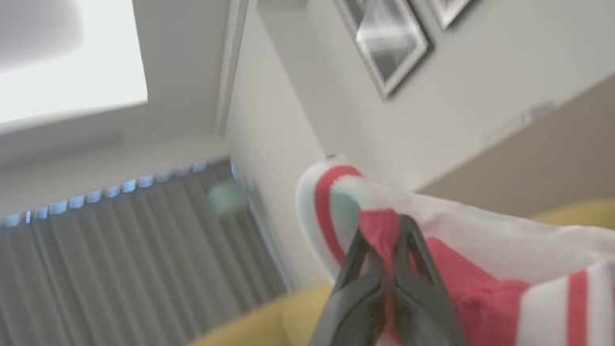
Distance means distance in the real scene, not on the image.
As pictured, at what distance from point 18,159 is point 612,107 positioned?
138.01 inches

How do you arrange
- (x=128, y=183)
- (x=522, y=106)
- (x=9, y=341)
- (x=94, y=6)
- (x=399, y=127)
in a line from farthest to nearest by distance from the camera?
(x=128, y=183) > (x=9, y=341) > (x=94, y=6) > (x=399, y=127) > (x=522, y=106)

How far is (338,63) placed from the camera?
2147mm

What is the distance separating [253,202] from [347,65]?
1825mm

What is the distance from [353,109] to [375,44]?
44.3 centimetres

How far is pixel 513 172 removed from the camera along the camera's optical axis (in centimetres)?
95.1

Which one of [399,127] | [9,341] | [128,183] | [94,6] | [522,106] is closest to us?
[522,106]

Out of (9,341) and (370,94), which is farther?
(9,341)

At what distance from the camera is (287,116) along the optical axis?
7.476 ft

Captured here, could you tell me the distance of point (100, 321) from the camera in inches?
125.13

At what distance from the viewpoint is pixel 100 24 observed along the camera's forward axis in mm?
2315

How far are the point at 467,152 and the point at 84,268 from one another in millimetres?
3076

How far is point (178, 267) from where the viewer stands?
3.45 meters

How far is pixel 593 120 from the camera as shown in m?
0.73

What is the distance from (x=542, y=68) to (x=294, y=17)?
1.51 metres

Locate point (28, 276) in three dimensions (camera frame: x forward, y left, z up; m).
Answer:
(3.186, 2.030, -0.769)

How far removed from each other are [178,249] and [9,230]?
117.6 centimetres

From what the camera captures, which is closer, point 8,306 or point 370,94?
point 370,94

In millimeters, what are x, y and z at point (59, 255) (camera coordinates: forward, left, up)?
(3290, 1867, -634)

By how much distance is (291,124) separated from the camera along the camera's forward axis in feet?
7.42

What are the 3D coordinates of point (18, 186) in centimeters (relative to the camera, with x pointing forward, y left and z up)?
(337.1, 218.0, -10.8)

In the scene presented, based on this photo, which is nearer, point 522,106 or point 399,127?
point 522,106

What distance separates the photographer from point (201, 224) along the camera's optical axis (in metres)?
3.64
